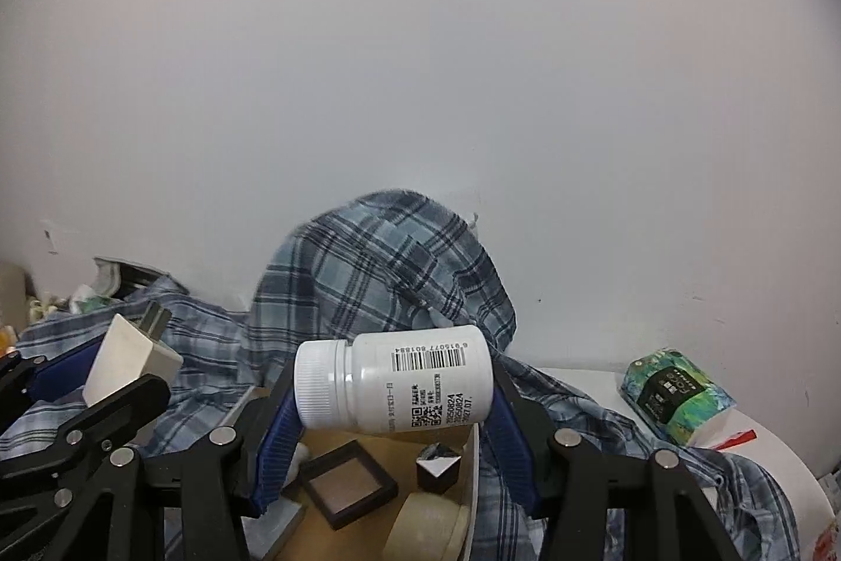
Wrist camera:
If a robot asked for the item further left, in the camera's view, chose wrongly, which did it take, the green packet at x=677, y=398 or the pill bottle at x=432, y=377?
The green packet
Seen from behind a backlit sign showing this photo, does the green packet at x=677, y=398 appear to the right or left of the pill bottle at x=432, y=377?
Left
